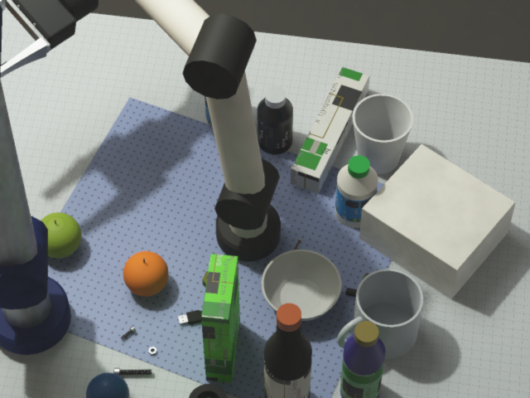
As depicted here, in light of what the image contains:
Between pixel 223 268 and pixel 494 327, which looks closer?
pixel 223 268

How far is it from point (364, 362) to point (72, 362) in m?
0.410

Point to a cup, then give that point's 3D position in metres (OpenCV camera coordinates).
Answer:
(382, 125), at (0.173, -0.108, 2.136)

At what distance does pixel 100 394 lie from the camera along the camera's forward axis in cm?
187.3

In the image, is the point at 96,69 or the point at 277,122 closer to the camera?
the point at 277,122

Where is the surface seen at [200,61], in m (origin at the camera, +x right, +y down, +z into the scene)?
(-0.076, -0.162, 1.712)

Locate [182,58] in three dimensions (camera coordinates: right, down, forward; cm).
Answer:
(-12.8, -21.8, 225.6)

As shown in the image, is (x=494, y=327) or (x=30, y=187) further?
(x=30, y=187)

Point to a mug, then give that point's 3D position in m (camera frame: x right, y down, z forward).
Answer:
(388, 308), at (0.171, 0.150, 1.999)

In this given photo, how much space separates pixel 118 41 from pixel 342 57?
0.353 meters

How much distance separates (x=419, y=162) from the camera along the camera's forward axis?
80.54 inches

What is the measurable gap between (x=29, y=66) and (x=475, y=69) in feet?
2.267

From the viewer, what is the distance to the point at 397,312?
1.995m

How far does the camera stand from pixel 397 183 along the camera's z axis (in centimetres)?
202.6

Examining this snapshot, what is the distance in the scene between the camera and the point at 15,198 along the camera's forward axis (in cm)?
171.4

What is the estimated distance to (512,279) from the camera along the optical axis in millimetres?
2030

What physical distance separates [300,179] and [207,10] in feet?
3.709

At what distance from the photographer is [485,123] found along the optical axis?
2.183 m

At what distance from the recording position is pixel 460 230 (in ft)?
6.503
